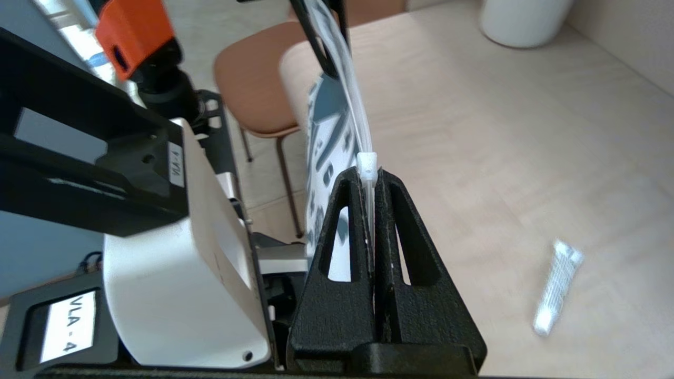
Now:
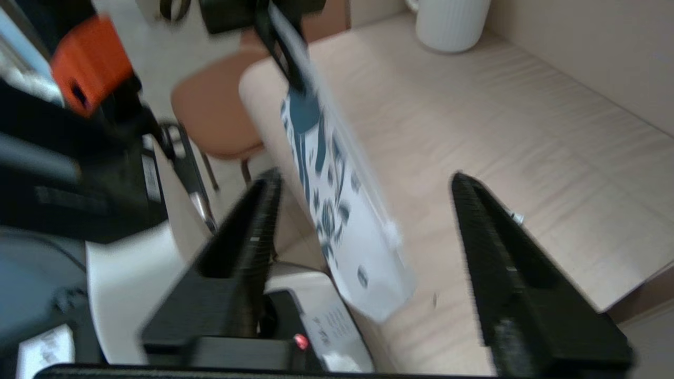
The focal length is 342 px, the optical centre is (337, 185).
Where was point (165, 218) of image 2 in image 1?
[186, 214]
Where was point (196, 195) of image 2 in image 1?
[225, 174]
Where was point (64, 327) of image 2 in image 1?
[91, 294]
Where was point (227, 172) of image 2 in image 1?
[262, 146]
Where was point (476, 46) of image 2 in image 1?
[551, 42]
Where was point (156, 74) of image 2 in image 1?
[203, 37]
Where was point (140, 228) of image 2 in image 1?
[157, 222]
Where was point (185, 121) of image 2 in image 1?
[224, 91]
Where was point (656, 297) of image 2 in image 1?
out of view
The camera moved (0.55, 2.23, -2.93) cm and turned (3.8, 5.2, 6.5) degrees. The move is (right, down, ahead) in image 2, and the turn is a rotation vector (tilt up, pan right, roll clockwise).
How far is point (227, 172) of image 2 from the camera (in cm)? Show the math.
Same point in image 1: (262, 146)
Lens distortion: small
With the camera's turn undone = (262, 146) rotated by (-3.8, -5.2, -6.5) degrees = (226, 179)
Shift in y = 179 - 172 = 7 px, too small to triangulate
Depth by eye ≈ 148.0 cm
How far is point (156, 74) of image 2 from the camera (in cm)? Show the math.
Same point in image 1: (203, 37)
Lens distortion: small
With the camera's turn undone = (203, 37) rotated by (-3.8, -5.2, -6.5) degrees = (155, 76)
Shift in y = 76 - 74 = 2 px, too small to triangulate
Depth by eye ≈ 206.7 cm
